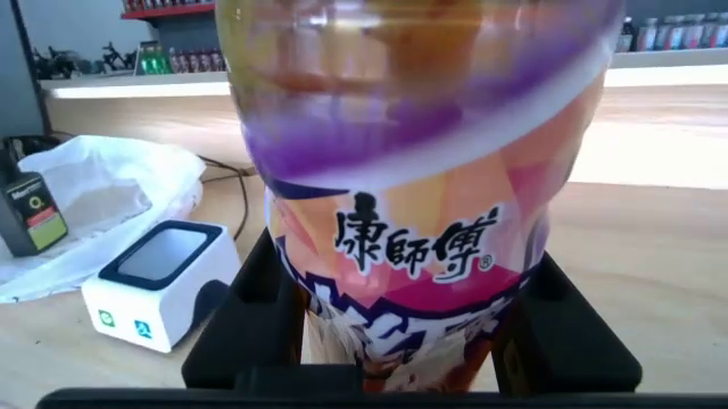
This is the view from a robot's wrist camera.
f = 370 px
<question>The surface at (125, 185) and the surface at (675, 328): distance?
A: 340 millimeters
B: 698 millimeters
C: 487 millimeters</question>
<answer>B</answer>
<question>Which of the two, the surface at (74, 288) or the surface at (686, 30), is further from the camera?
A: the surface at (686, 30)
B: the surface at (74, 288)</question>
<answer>A</answer>
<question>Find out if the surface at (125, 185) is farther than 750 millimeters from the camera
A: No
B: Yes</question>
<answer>A</answer>
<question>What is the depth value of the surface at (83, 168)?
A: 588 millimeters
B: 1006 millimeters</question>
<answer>A</answer>
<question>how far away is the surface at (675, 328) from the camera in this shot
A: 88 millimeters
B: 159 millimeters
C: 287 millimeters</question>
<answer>C</answer>
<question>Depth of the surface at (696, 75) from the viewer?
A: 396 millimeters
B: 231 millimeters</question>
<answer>A</answer>
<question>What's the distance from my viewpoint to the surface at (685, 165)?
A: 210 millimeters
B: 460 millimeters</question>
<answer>B</answer>
